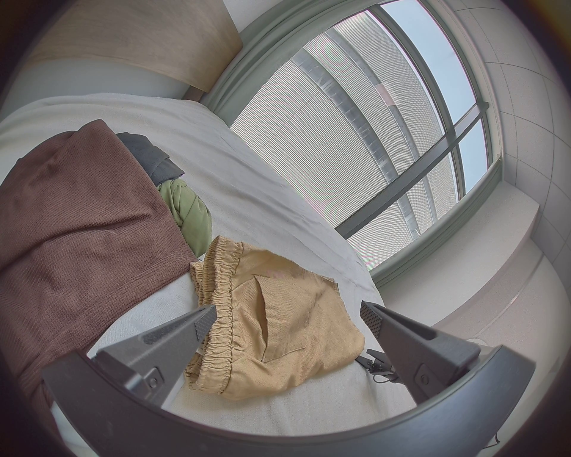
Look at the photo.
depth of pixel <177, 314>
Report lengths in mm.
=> About 121 mm.
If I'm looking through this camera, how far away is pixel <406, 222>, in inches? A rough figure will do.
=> I'd estimate 55 in.
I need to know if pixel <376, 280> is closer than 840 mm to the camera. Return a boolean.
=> false
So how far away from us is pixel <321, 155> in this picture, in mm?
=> Approximately 1124 mm.
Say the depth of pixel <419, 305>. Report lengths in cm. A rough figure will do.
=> It's 133 cm away.
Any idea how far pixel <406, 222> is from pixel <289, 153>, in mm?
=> They're about 1398 mm apart.
